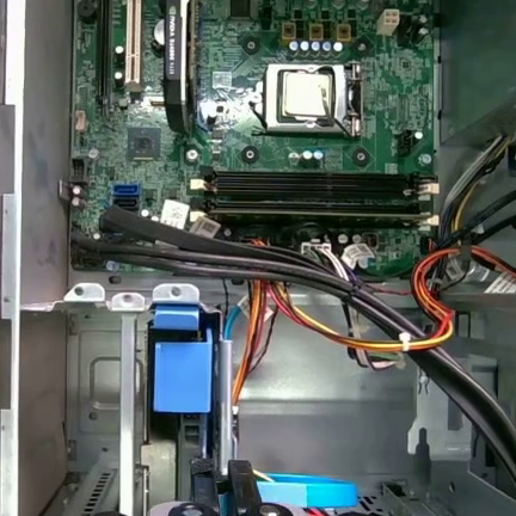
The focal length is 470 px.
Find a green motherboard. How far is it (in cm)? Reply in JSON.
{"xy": [126, 142], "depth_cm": 32.0}
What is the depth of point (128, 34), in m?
0.308
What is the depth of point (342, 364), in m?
0.336
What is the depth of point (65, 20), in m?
0.305
